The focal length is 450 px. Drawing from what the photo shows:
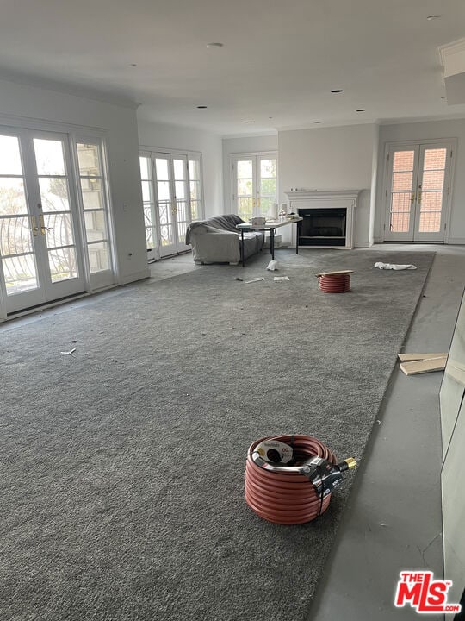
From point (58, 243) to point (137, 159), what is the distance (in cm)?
206

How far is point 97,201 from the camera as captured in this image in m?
6.27

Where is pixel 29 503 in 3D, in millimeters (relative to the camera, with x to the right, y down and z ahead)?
(-912, 865, 2023)

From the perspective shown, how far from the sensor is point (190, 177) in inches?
396

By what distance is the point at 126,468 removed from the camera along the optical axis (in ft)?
7.40

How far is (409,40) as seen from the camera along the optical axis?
4059 millimetres

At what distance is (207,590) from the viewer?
156cm

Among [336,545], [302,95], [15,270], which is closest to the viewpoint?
[336,545]

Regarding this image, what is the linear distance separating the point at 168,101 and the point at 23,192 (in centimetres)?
270

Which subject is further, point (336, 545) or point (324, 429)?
point (324, 429)

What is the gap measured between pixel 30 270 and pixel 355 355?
12.7 ft

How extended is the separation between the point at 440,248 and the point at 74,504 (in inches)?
355

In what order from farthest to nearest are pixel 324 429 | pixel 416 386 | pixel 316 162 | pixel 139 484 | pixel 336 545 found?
pixel 316 162, pixel 416 386, pixel 324 429, pixel 139 484, pixel 336 545

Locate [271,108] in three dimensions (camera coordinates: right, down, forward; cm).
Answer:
(64, -332, 740)

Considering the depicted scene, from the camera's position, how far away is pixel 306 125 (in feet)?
31.1

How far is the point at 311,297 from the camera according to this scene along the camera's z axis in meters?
5.56

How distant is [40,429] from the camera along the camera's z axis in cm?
265

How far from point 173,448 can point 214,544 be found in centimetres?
71

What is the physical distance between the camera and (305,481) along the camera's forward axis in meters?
1.81

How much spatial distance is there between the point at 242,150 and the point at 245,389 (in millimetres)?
9124

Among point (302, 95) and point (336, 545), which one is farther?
point (302, 95)

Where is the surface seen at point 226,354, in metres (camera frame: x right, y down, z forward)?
(-0.05, 0.37, 3.75)

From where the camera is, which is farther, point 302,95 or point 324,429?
point 302,95
